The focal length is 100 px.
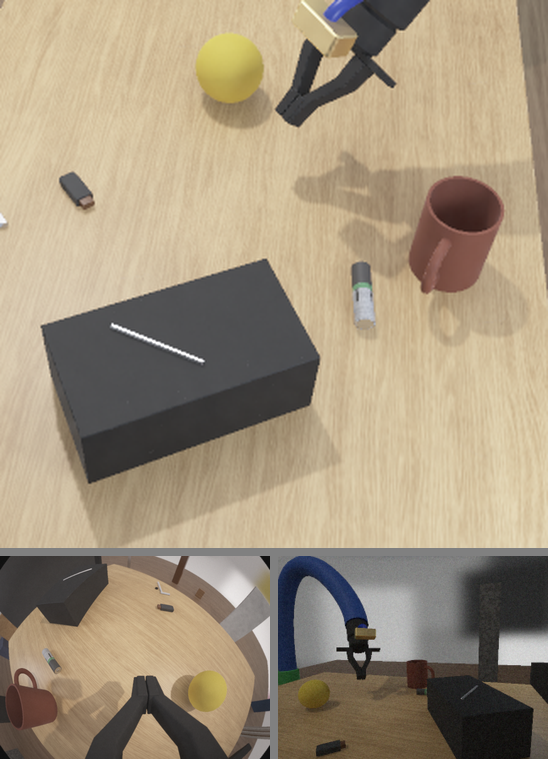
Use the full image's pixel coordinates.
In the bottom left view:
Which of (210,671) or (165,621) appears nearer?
(210,671)

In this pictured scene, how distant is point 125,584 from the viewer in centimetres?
26.4

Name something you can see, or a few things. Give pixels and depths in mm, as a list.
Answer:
- ball [207,691]: 108 mm
- box [74,594]: 141 mm
- battery [51,661]: 145 mm
- hex key [160,590]: 259 mm
- plug [165,607]: 222 mm
- mug [37,699]: 90 mm

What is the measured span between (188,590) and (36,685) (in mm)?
2596

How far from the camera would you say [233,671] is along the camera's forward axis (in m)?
0.19

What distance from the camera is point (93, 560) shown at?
38.5cm

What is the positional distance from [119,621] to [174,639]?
0.421 feet

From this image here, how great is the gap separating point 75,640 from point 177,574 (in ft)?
7.83

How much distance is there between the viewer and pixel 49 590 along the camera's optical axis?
139 mm

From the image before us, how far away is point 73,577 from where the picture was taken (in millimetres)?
156

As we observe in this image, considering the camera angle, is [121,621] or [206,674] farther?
[121,621]

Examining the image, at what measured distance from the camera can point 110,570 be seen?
30.8 centimetres

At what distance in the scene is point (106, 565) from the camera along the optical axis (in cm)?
19.4

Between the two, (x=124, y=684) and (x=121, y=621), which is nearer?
(x=124, y=684)

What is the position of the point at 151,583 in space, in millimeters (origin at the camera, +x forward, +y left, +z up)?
(282, -59, 261)

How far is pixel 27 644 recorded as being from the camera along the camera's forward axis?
0.545 feet

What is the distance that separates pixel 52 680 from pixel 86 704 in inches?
3.54

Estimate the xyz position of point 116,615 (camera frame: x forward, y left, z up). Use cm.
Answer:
(21.2, 4.3, 9.6)
